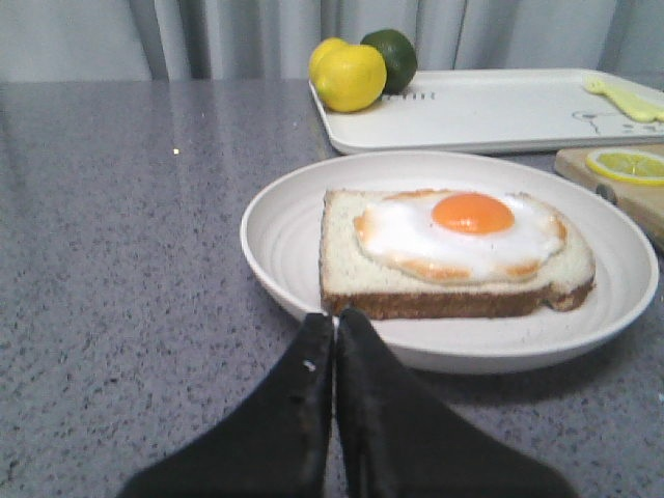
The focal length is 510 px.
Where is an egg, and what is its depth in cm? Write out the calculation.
Position in the image: (439, 236)
Edge pixels: (356, 237), (564, 237)
Size in pixels = 564 - 356 = 208 px
True size ≈ 10.6 cm
Depth = focal length · true size / size in pixels = 510 · 10.6 / 208 = 26.0 cm
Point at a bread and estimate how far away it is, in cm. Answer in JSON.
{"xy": [354, 280], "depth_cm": 23.4}
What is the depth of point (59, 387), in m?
0.198
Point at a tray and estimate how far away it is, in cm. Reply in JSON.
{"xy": [488, 109], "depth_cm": 54.5}
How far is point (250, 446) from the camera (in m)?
0.063
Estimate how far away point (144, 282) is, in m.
0.260
